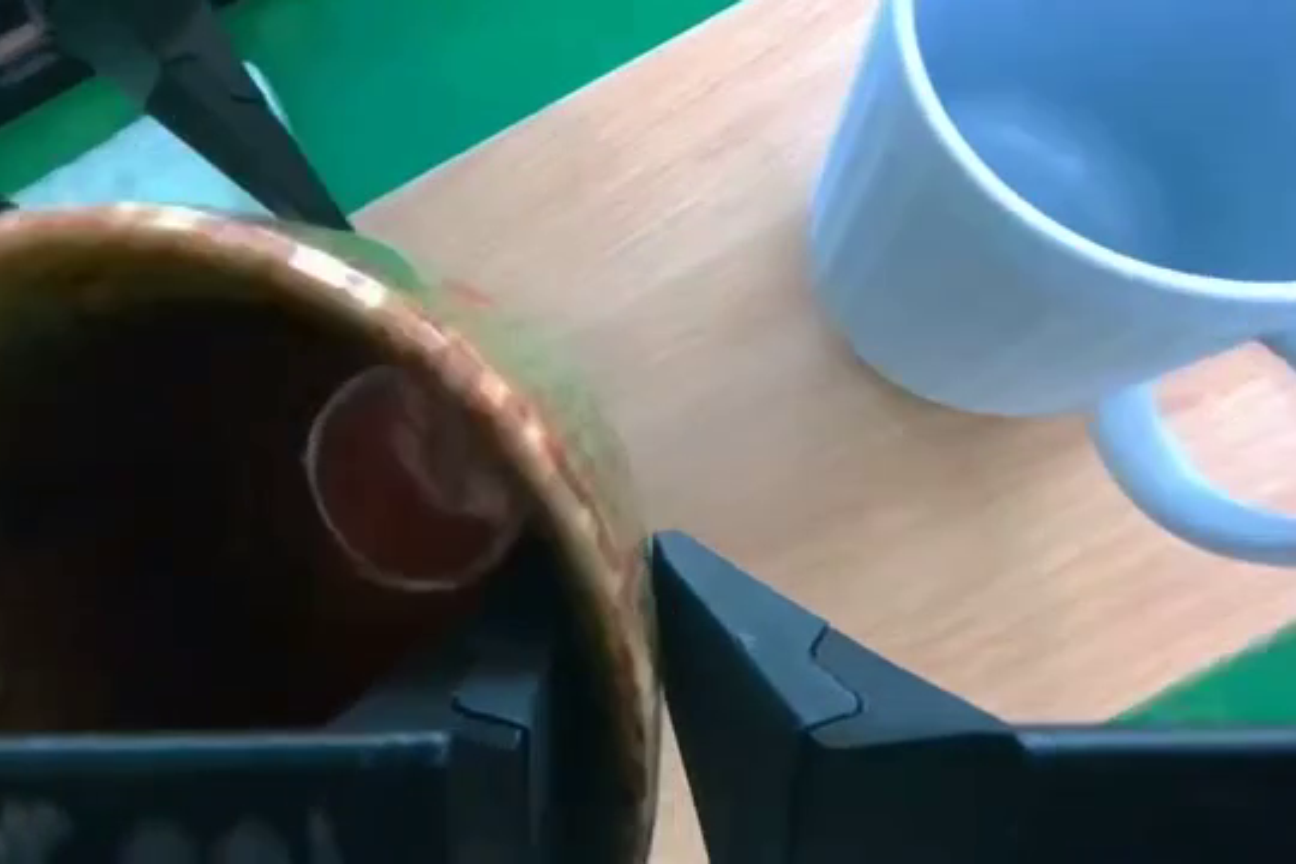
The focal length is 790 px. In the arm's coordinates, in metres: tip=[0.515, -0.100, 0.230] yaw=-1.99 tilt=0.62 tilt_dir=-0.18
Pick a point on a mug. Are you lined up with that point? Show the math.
Mug: pixel (1071, 193)
Going straight down, the gripper lands at: (630, 565)
Offset right in the picture ~ 0.099 m
Offset up in the picture ~ 0.088 m
Picture right, in the arm's axes = (cos(yaw), sin(yaw)) = (cos(-1.99), sin(-1.99)) = (-0.407, -0.913)
Picture up, in the arm's axes = (-sin(yaw), cos(yaw)) = (0.913, -0.407)
Move = offset right * picture right + offset up * picture up = 0.099 * (-0.407, -0.913) + 0.088 * (0.913, -0.407) = (0.040, -0.126) m
Goal = tip + move = (0.515, -0.100) + (0.040, -0.126) = (0.555, -0.226) m
Distance to move = sqrt(0.040**2 + (-0.126)**2) = 0.132 m
Lined up (within 0.02 m)? 0.132 >= 0.02, so no
